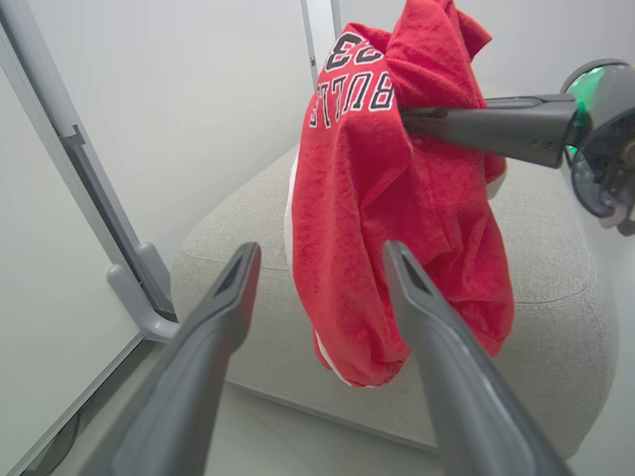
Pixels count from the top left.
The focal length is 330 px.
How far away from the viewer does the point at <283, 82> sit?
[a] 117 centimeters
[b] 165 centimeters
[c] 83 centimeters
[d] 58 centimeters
[a]
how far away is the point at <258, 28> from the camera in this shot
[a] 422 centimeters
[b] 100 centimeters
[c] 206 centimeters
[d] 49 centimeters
[b]
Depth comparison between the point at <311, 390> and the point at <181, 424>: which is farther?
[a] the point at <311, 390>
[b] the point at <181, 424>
[a]
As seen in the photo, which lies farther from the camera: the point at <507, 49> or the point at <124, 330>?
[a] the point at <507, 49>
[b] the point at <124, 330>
[a]
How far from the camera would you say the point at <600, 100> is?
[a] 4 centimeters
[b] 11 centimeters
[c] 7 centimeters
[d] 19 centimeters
[b]
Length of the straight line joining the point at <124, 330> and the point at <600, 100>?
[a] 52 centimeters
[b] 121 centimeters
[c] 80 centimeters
[c]
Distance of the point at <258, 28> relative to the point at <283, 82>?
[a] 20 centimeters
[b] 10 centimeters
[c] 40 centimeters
[a]
